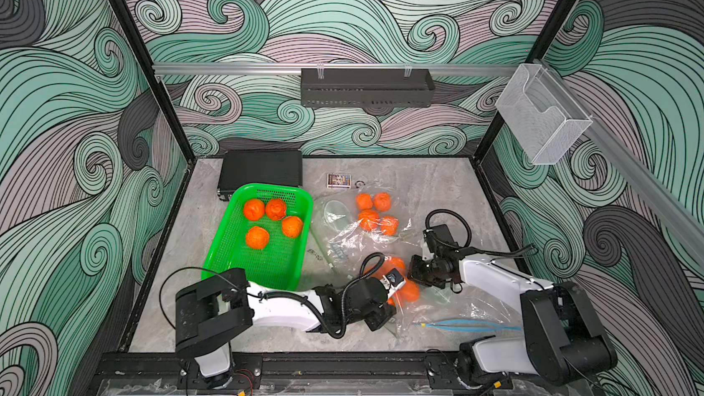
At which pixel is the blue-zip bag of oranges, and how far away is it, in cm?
(443, 316), 83.6 cm
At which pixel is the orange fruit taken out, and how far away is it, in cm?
(254, 209), 98.7 cm
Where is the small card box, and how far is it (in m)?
(335, 181), 1.135 m
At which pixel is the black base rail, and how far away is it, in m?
(246, 369), 0.745 m
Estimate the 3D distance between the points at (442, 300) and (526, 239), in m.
0.394
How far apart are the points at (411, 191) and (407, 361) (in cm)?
56.0
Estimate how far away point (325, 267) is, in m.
0.932
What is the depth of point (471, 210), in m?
1.074
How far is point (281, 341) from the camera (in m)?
0.800
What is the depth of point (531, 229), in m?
0.976
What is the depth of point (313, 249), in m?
0.973
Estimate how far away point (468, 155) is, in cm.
127.3
